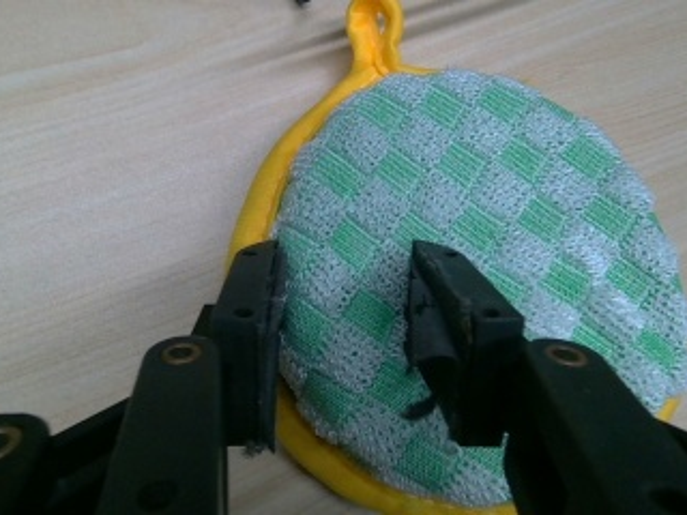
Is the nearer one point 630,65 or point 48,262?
point 48,262

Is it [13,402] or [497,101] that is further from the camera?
[497,101]

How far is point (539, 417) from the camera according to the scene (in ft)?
0.212

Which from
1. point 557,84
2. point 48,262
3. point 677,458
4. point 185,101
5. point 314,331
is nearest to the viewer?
point 677,458

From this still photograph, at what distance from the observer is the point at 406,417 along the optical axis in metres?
0.094

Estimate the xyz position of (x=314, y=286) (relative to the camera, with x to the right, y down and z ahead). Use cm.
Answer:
(-0.6, 0.6, 9.5)

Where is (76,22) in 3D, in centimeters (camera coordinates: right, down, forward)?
(-8.1, -7.1, 13.4)

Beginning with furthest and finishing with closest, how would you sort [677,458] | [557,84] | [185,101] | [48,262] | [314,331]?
1. [557,84]
2. [185,101]
3. [48,262]
4. [314,331]
5. [677,458]

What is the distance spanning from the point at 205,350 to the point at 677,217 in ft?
0.553

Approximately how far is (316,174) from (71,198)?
6.8 centimetres

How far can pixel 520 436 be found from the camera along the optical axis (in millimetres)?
71

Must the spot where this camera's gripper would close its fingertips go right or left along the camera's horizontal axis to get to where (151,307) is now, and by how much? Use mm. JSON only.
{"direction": "left", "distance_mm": 51}

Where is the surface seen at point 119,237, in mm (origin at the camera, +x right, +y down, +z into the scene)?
(-60, -5, 121)

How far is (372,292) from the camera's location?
0.313 ft

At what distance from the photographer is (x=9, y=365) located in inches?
4.21

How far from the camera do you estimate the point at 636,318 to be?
11.7 centimetres

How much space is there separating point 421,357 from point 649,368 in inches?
2.63

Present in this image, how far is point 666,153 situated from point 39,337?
0.208 metres

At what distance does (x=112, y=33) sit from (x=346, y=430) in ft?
0.432

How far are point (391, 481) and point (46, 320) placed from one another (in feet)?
0.305

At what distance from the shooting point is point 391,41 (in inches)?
5.81

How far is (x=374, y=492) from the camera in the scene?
0.365 ft

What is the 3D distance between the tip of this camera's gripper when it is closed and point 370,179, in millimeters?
29

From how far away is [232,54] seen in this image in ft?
0.469

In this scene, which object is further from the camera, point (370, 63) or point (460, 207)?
point (370, 63)

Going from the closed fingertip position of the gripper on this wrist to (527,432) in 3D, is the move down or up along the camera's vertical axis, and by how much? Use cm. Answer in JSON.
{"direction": "down", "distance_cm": 1.8}

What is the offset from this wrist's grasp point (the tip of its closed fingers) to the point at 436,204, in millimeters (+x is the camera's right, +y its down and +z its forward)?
(22, -20, 1)
